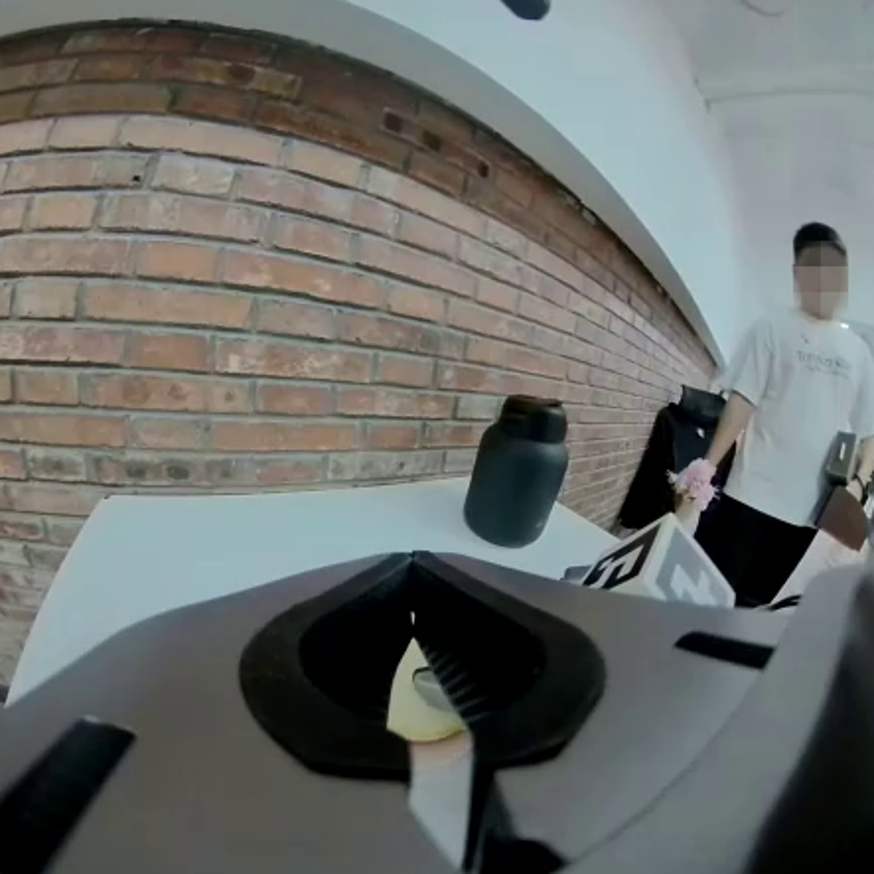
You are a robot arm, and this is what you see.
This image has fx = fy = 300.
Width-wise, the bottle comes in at 13 cm.
